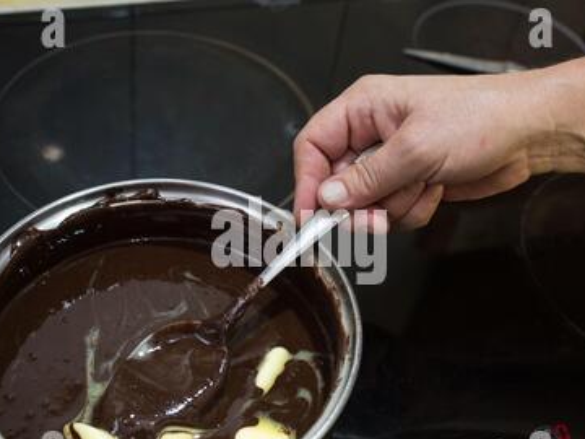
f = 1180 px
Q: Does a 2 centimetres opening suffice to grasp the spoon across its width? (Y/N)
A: N
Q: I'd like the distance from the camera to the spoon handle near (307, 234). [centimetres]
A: ~58.2 centimetres
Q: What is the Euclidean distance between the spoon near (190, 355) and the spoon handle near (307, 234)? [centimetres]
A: ~8.2 centimetres
